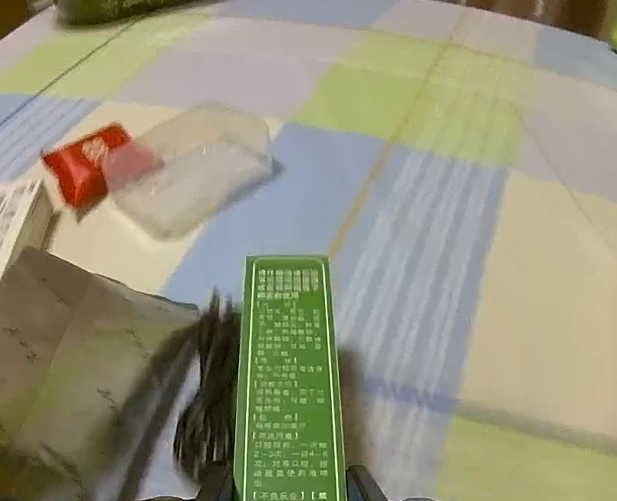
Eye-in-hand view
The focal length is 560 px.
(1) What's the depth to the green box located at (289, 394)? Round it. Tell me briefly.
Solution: It's 13 cm away.
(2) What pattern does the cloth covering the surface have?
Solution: The cloth has a pattern of coloured checks with some striped sections.
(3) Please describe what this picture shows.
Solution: The picture shows a green box with white Chinese text held upright in front of a checked cloth, on which lie a small red packet, a translucent plastic container, a bundle of dark cable and some other items.
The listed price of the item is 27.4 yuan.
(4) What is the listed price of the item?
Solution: The listed price of the item is 27.4 yuan.
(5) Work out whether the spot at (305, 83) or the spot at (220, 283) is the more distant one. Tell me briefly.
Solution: The spot at (305, 83) is farther.
